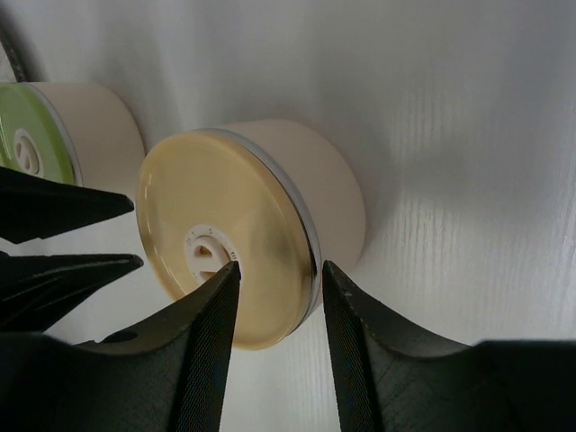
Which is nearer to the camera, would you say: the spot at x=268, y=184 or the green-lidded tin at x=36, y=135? spot at x=268, y=184
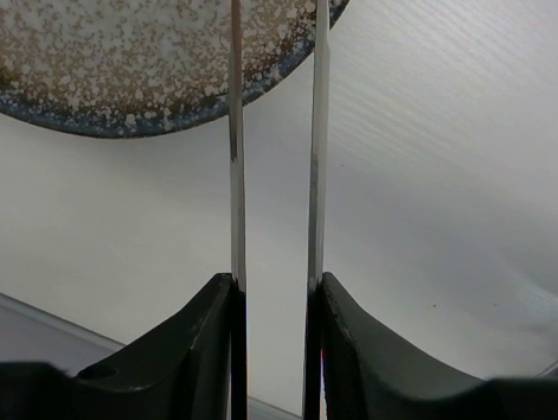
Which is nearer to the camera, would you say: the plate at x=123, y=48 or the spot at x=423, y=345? plate at x=123, y=48
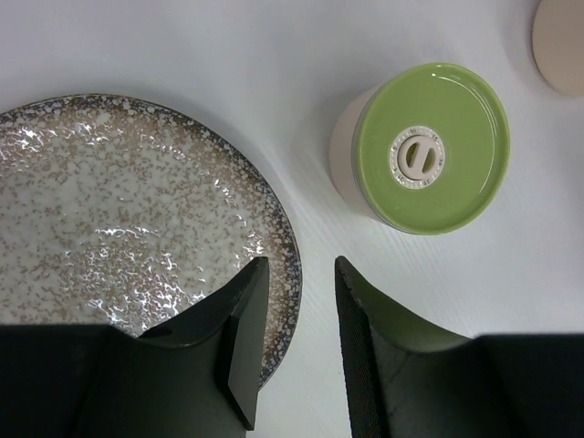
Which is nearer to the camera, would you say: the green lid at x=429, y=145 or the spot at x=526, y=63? green lid at x=429, y=145
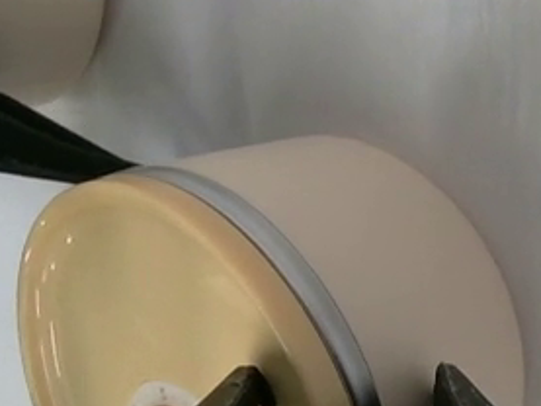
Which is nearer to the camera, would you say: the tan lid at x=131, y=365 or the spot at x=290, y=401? spot at x=290, y=401
